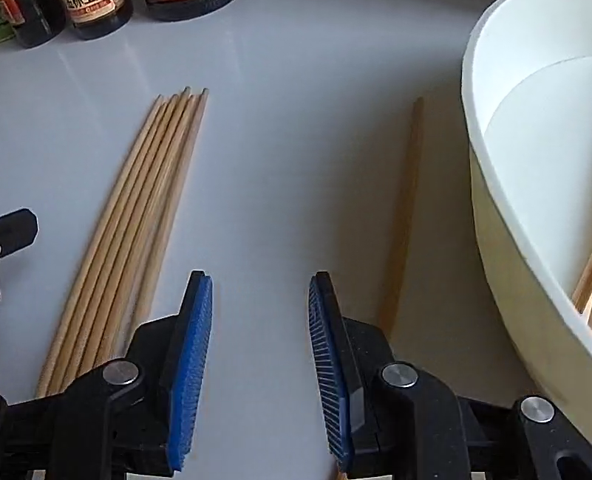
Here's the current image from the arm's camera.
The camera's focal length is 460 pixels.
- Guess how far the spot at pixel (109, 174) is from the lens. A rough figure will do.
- Roughly 11 in from the viewpoint.
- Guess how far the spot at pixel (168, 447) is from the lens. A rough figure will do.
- Roughly 3 in from the viewpoint.
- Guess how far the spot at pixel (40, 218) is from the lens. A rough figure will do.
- Roughly 10 in from the viewpoint.
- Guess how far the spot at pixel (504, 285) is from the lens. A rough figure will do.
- Roughly 6 in from the viewpoint.
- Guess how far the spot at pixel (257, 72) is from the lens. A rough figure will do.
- Roughly 12 in from the viewpoint.
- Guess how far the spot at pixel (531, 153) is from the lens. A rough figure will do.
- Roughly 8 in from the viewpoint.
